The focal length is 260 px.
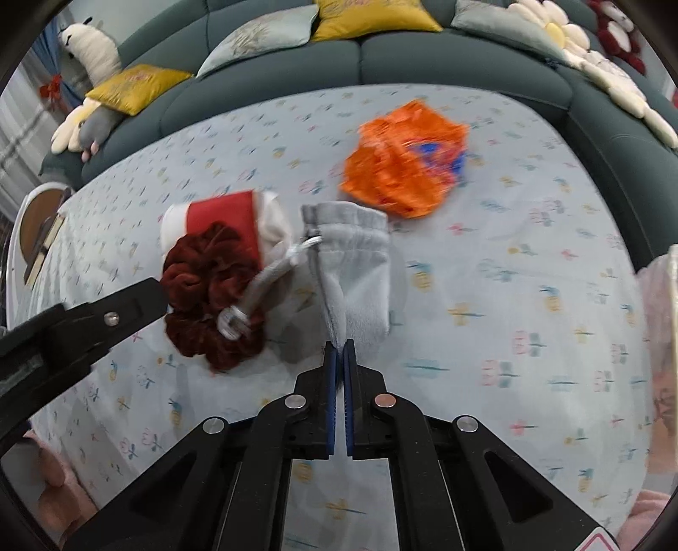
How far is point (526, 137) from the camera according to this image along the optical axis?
0.209 meters

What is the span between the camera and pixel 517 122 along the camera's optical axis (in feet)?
0.735

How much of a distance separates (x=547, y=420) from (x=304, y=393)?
5.80 inches

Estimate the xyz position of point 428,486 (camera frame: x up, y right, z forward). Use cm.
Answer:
(-4.5, 2.0, 4.4)

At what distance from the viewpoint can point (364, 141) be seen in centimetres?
18.0

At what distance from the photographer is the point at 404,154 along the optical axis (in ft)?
0.559

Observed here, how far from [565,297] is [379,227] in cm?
14.4

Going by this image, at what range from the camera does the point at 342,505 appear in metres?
0.109

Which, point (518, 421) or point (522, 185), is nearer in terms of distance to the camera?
point (518, 421)

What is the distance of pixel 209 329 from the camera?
135mm

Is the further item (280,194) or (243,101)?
(243,101)

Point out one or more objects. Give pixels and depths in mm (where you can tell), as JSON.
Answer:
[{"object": "grey drawstring pouch", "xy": [356, 271], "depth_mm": 133}, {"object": "crumpled orange wrapper", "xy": [403, 165], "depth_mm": 175}, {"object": "round stool", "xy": [42, 220]}, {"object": "dark red velvet scrunchie", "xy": [208, 292], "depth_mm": 134}, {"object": "white plastic bag", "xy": [661, 339]}]

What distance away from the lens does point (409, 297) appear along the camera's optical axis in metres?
0.157

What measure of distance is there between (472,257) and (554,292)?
69mm

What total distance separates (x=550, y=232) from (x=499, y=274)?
0.072m

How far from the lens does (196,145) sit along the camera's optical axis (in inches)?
11.82

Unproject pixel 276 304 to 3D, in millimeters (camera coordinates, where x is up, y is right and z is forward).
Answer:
(-13, -42, 170)

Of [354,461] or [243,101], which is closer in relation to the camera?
[354,461]
